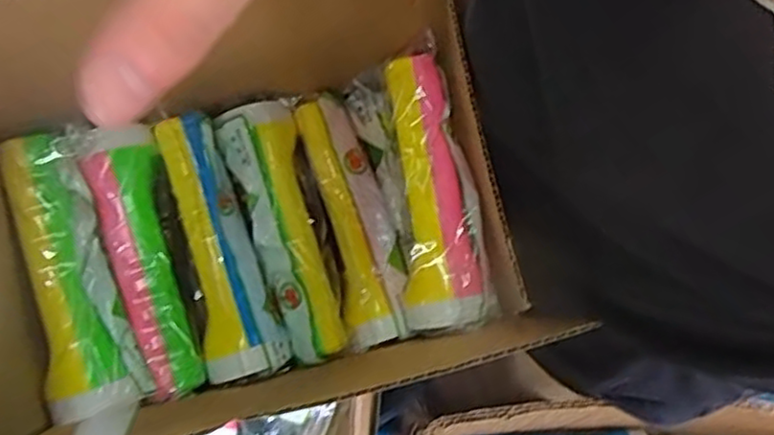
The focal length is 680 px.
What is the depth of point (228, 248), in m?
0.40
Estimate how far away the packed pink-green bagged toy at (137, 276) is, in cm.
39.0
